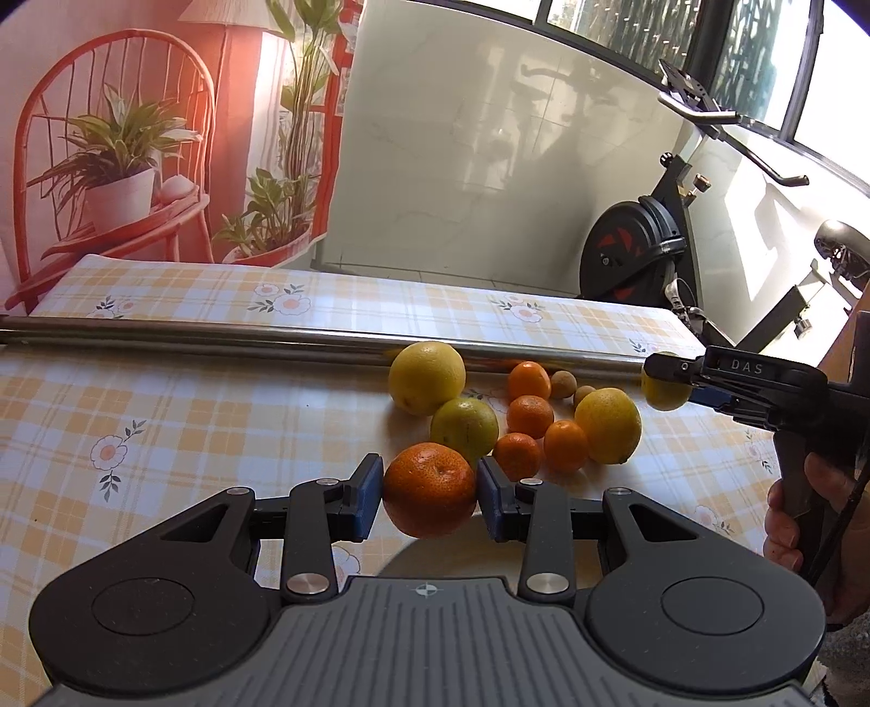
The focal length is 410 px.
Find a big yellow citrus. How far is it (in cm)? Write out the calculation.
Position in the image: (428, 377)
Opposite edges: (388, 379), (466, 379)
Span in pixels = 466 - 388 = 78 px
Physical span ≈ 5.7 cm
Depth = focal length · physical span / span in pixels = 410 · 5.7 / 78 = 30.0 cm
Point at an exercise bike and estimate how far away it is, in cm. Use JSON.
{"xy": [642, 256], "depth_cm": 107.5}
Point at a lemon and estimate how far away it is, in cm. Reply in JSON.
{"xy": [608, 426], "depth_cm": 29.1}
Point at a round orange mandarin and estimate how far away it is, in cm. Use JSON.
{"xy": [430, 482], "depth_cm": 12.7}
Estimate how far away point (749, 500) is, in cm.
30.6
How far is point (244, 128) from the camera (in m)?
0.67
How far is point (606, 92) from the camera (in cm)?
111.4
